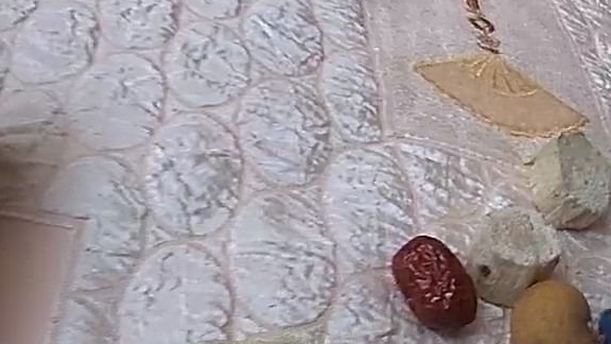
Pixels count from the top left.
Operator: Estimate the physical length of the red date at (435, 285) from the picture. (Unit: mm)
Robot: 28 mm
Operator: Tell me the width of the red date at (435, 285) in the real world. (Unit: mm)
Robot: 19 mm
